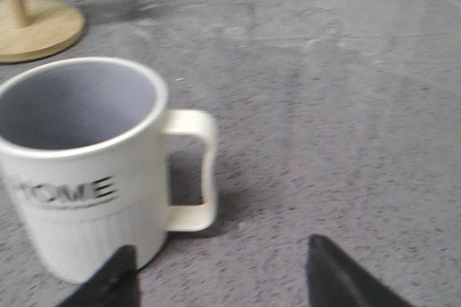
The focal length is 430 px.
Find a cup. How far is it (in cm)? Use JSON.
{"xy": [83, 166], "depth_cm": 16.5}
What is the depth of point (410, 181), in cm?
28.1
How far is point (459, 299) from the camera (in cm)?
21.4
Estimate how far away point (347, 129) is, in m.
0.32
